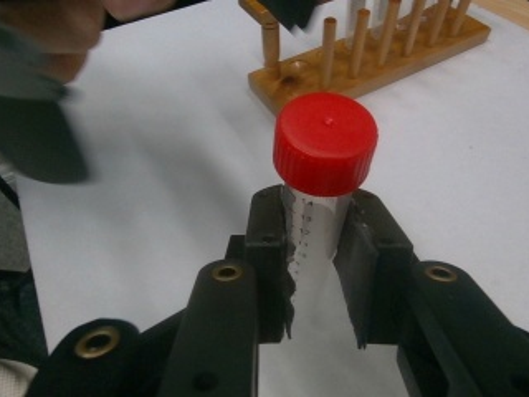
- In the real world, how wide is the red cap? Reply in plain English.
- Looks like 1.6 cm.
